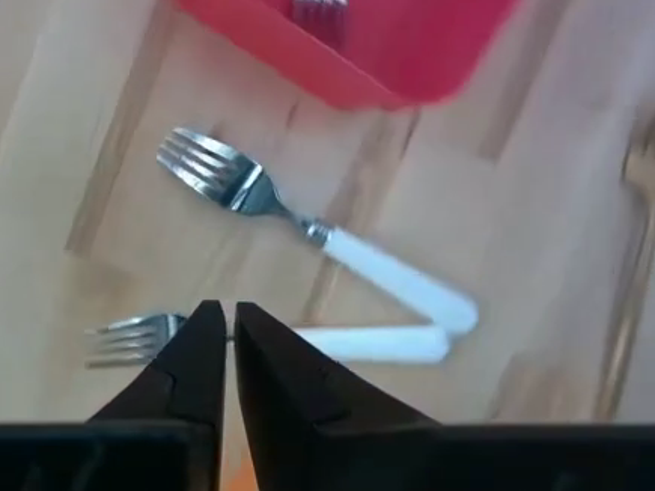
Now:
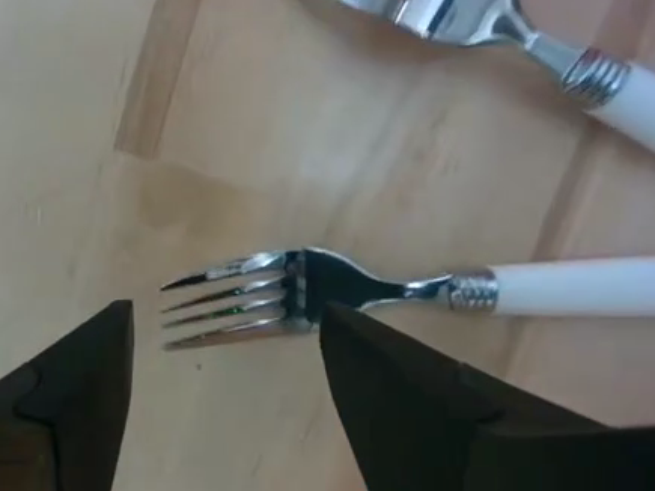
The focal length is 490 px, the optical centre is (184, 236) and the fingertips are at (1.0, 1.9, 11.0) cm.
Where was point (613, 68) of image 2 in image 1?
[327, 227]
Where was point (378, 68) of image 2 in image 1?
[214, 220]
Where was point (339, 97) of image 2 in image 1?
[191, 234]
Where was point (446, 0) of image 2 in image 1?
[247, 193]
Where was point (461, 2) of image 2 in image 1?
[253, 194]
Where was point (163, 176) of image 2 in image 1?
[93, 268]
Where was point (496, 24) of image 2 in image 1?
[271, 204]
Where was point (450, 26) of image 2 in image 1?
[247, 205]
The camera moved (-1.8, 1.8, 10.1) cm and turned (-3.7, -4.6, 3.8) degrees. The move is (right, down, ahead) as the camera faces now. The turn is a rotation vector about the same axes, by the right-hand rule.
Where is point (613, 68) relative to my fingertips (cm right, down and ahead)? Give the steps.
Same point in image 1: (327, 227)
Lens distortion: small
Corrected for the turn = (327, 227) rotated by (3.7, 4.6, -3.8) degrees = (369, 183)
Disparity in x = 369 - 613 = -244 px
Pixels from centre = 369 - 184 = 185 px
Depth = (focal length × move right - pixels from centre × move ahead) / disparity = (490 × (-1.8) - 185 × 10.1) / (-244) = (-882 - 1868.5) / (-244) = -2750.5 / (-244) = 11.3 cm
Right of the camera = (x - centre x) × depth / focal length = (613 - 184) × 11.3 / 490 = 9.9 cm
Down from the camera = (y - centre y) × depth / focal length = (68 - 236) × 11.3 / 490 = -3.9 cm
From the fingertips = (right, down, depth) - fingertips = (9.9, -3.9, 11.3) - (1.0, 1.9, 11.0) = (8.9, -5.8, 0.3) cm
If I closed now, would that point be between the fingertips? no
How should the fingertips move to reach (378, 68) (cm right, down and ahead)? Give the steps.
Same point in image 1: (214, 220)
Lens distortion: small
Corrected for the turn = (214, 220) rotated by (3.7, 4.6, -3.8) degrees = (252, 185)
Disparity in x = 252 - 378 = -126 px
Pixels from centre = 252 - 184 = 68 px
Depth = (focal length × move right - pixels from centre × move ahead) / disparity = (490 × (-1.8) - 68 × 10.1) / (-126) = (-882 - 686.8) / (-126) = -1568.8 / (-126) = 12.5 cm
Right of the camera = (x - centre x) × depth / focal length = (378 - 184) × 12.5 / 490 = 4.9 cm
Down from the camera = (y - centre y) × depth / focal length = (68 - 236) × 12.5 / 490 = -4.3 cm
From the fingertips = (right, down, depth) - fingertips = (4.9, -4.3, 12.5) - (1.0, 1.9, 11.0) = (3.9, -6.2, 1.5) cm
If I closed now, would that point be between the fingertips? no
